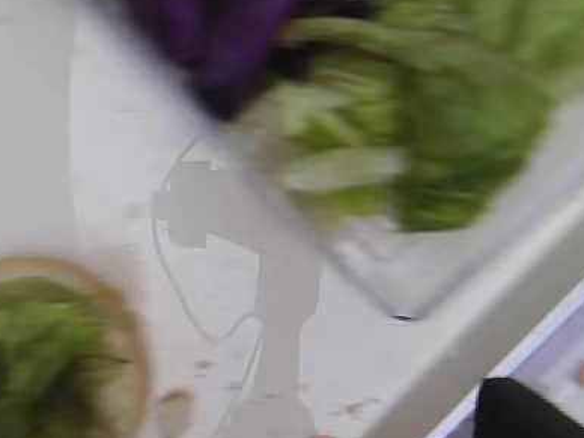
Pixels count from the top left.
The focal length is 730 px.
> For the log: distance between point (416, 340) and point (285, 387), in cm?
The distance is about 4.9 centimetres.
> For this photo, is point (417, 169) or point (285, 387) closer to the camera?
Pretty sure it's point (417, 169).
> What is the true 3D distance from point (340, 178) to point (354, 231), in cm?
Around 3.4 centimetres, point to point.
> point (340, 178) or point (416, 340) nearer to camera
The nearer one is point (340, 178).
> Estimate the real-world distance between point (357, 209) and point (417, 169). Answer in cm.
About 2.4 centimetres, straight-line.
> Please report the distance between the lens and point (357, 209). Answer in cm.
I'd say 23.8 centimetres.
